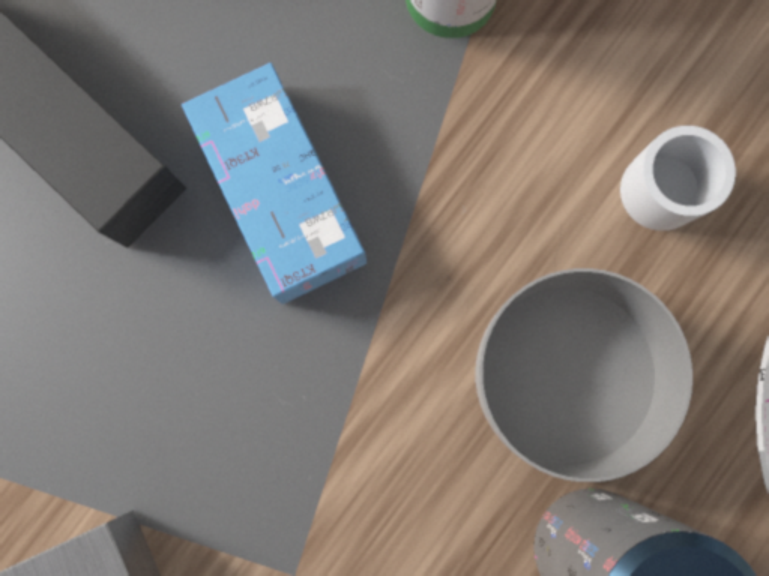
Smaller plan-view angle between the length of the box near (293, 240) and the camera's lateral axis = 64°
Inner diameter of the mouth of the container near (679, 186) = 3.2 cm
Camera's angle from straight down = 6°
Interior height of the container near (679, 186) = 3.4 cm
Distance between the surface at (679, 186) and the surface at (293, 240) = 18.2 cm
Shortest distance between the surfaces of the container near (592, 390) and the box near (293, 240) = 6.2 cm
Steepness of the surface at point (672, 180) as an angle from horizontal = 0°
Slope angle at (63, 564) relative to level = 0°
